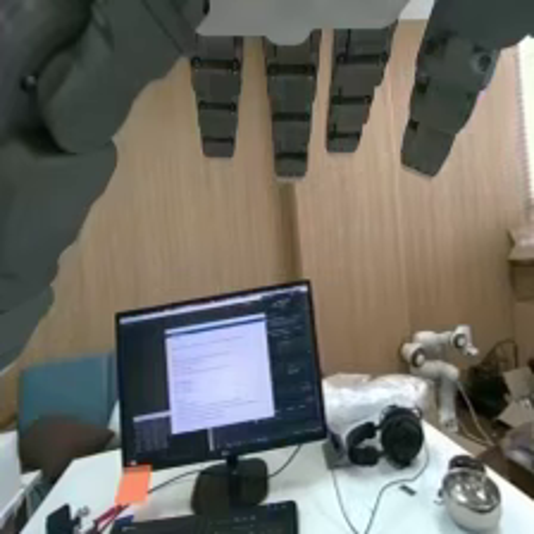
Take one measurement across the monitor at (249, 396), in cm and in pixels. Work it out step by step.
True span ≈ 53.5 cm
Edge pixels: (122, 411), (321, 389)
Span in the image = sqrt((321 - 122)^2 + (411 - 389)^2) = 200 px
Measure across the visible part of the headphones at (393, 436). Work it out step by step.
True span ≈ 20.8 cm
Edge pixels: (346, 436), (423, 436)
Span in the image = 423 - 346 = 77 px
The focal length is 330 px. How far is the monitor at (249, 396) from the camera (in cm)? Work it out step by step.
Distance from the camera = focal length * true span / span in the image = 330 * 53.5 / 200 = 88.3 cm
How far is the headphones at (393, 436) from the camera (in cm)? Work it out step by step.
Distance from the camera = focal length * true span / span in the image = 330 * 20.8 / 77 = 89.1 cm
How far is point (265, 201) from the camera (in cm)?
264.2
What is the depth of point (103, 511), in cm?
87.5
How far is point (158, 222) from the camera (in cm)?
252.4
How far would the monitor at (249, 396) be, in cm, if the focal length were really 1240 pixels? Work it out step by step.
Distance from the camera = focal length * true span / span in the image = 1240 * 53.5 / 200 = 331.7 cm
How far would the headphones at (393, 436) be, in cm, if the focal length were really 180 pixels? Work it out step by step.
Distance from the camera = focal length * true span / span in the image = 180 * 20.8 / 77 = 48.6 cm
